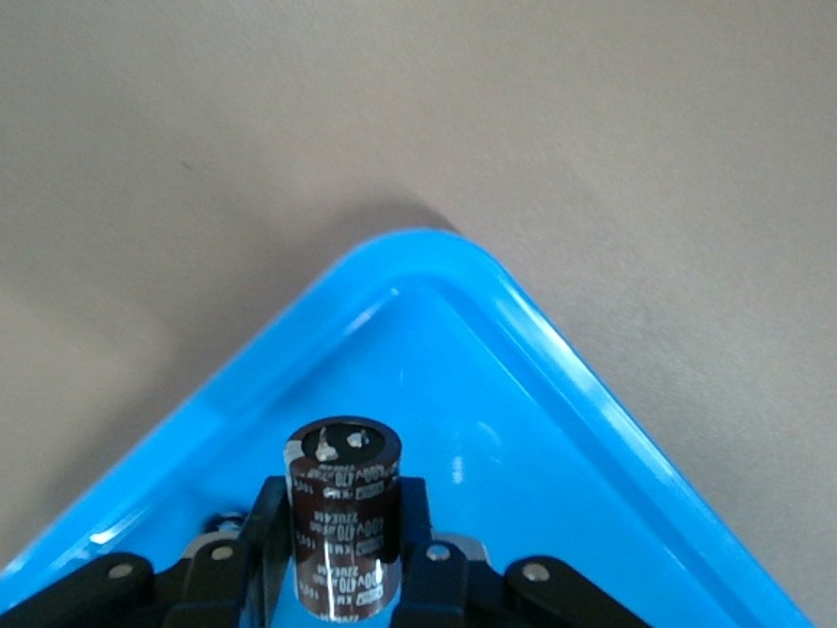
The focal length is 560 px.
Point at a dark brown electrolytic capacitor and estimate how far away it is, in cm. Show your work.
Location: (340, 505)
Opposite edges: (343, 417), (343, 622)
Apparent span = 622 - 417 = 205 px
True span ≈ 5.2 cm
Depth = focal length · true span / apparent span = 560 · 5.2 / 205 = 14.2 cm
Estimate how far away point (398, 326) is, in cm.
21.4
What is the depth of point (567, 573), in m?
0.109
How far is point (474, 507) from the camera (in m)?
0.233
